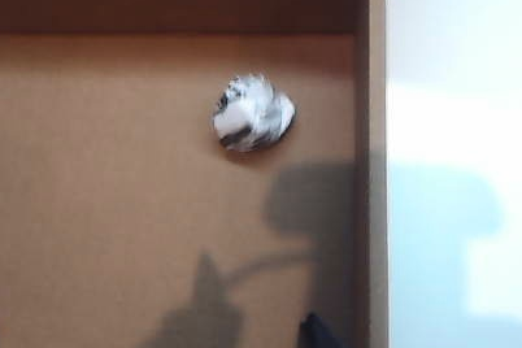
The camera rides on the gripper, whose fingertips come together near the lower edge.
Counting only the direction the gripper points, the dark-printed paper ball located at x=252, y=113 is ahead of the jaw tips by 13.5 centimetres.
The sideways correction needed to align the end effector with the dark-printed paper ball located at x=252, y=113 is 2.5 centimetres to the right.
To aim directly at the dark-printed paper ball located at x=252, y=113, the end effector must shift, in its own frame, down.
